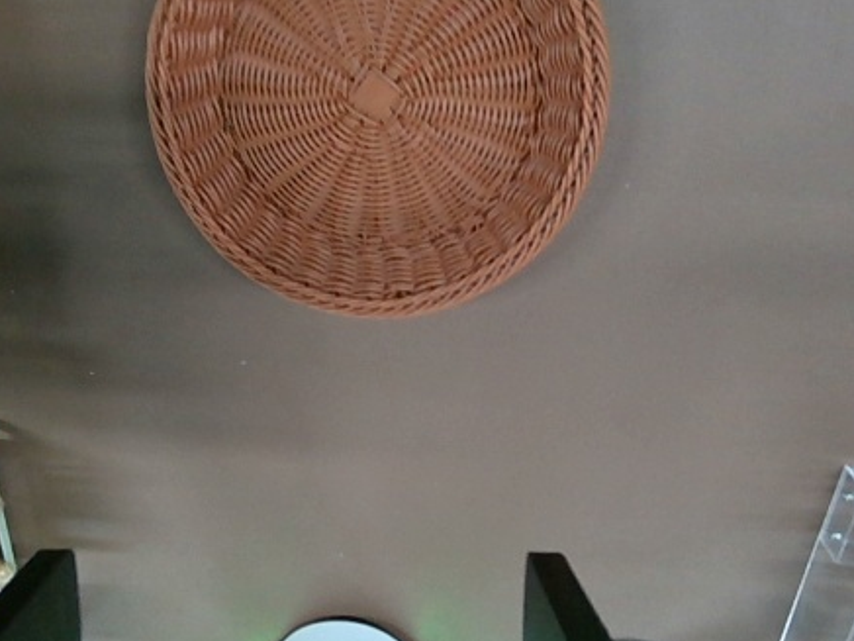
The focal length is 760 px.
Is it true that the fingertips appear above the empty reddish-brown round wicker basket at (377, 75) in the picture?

no

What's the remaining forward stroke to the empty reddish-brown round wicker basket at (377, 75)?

38 cm

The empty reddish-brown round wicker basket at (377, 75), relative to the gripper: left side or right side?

right

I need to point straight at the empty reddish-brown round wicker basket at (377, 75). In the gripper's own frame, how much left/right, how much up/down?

2 cm to the right; 16 cm up

